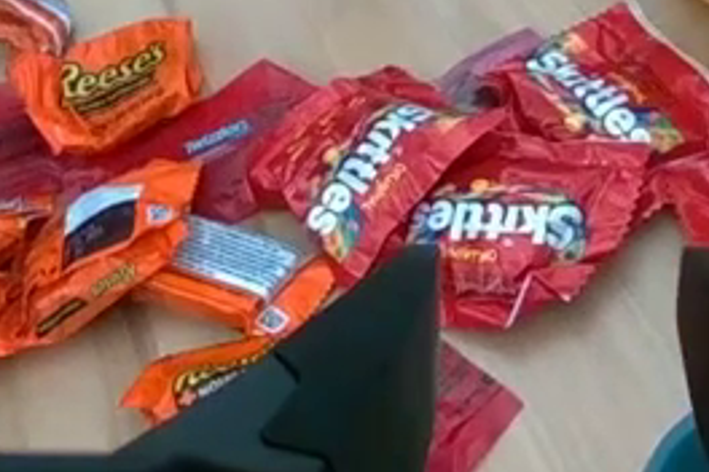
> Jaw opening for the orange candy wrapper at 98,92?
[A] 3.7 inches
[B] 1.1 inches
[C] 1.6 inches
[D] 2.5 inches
D
